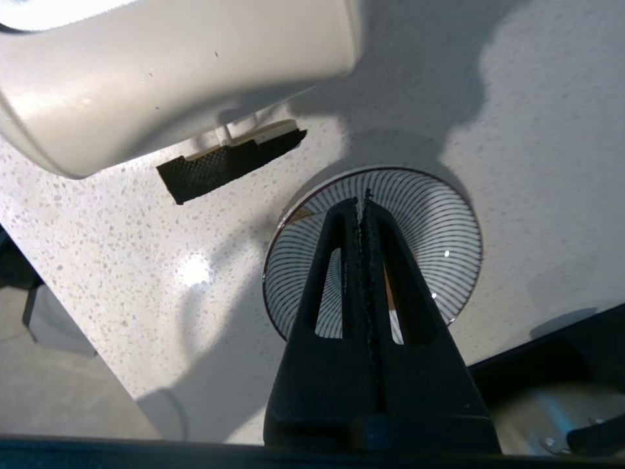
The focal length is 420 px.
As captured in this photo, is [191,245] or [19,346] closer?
[191,245]

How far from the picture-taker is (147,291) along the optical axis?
33.1 cm

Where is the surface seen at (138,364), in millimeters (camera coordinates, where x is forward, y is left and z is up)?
(359, 150, -111)

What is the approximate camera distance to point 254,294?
1.144 ft

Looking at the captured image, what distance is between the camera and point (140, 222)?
1.001 feet

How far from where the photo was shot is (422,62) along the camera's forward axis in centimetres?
28.9

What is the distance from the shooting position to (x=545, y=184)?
351 millimetres

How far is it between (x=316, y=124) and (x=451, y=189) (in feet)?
0.360

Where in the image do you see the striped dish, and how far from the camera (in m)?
(452, 215), 0.328 m

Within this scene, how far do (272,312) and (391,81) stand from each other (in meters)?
0.189

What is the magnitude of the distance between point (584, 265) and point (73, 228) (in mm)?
447

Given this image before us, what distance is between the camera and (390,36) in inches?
11.01

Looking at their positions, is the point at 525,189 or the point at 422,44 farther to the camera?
the point at 525,189

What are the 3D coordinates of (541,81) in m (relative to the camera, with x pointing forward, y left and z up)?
(0.308, -0.169, 0.114)

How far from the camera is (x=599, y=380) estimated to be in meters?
0.466

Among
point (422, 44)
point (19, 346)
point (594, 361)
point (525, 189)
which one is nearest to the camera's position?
point (422, 44)

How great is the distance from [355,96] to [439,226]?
0.122 meters

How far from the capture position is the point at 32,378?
1.296 m
